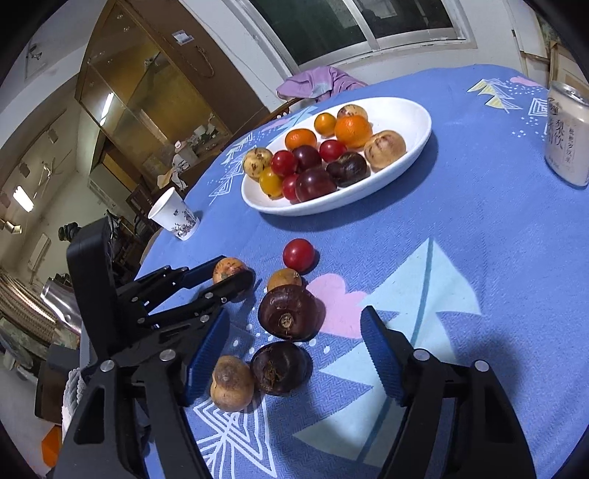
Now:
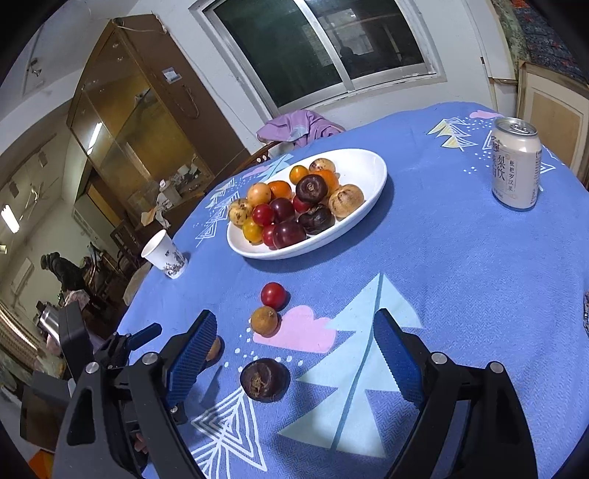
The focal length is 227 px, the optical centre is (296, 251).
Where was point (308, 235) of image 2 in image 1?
[339, 187]
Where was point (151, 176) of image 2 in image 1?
[167, 140]
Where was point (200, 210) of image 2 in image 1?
[215, 167]
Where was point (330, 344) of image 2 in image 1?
hidden
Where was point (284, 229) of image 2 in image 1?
[309, 179]
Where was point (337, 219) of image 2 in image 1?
[373, 170]
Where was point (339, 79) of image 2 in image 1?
[364, 38]
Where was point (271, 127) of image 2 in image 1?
[291, 84]
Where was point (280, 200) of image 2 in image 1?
[304, 148]
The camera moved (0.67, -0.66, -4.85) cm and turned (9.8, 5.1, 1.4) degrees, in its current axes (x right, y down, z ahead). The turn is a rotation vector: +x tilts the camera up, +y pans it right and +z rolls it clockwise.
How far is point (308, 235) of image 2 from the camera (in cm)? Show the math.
Same point in image 1: (339, 187)
Lens distortion: small
Corrected for the turn = (339, 187) rotated by (-9.8, -5.1, -1.4) degrees = (316, 227)
Shift in x = 316 - 308 = 8 px, too small to triangulate
Depth ~ 28.6 cm
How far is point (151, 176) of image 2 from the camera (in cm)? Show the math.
Same point in image 1: (167, 140)
Lens distortion: too large to triangulate
Depth ~ 149.4 cm
